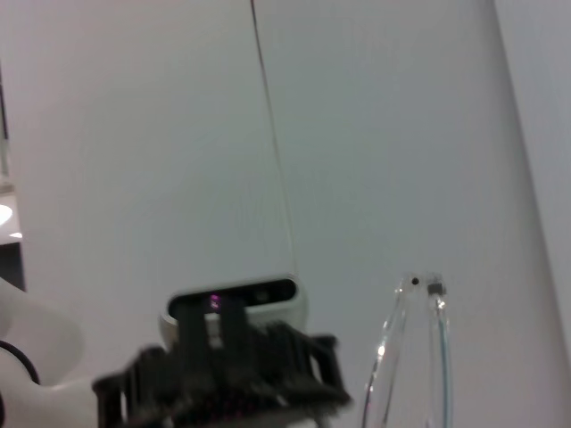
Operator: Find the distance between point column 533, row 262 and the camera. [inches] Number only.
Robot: 30.6
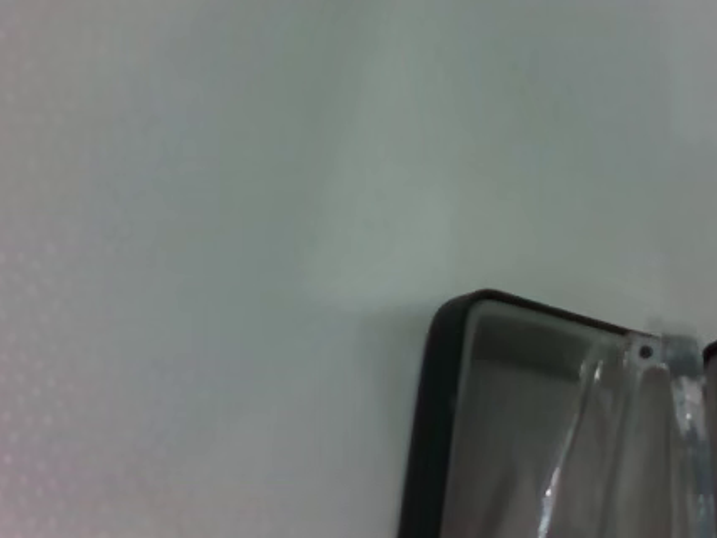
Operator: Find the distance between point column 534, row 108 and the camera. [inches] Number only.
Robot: 9.6
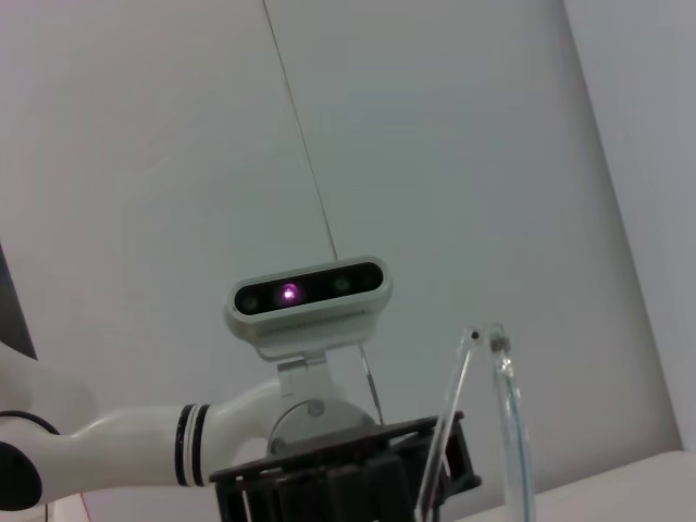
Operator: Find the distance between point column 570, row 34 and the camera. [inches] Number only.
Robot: 32.1
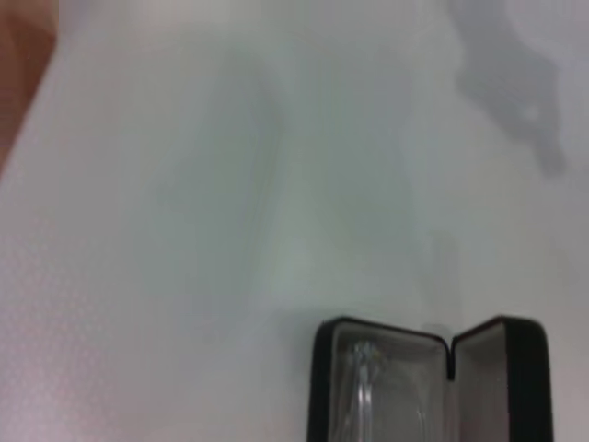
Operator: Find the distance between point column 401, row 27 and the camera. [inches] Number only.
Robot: 12.5
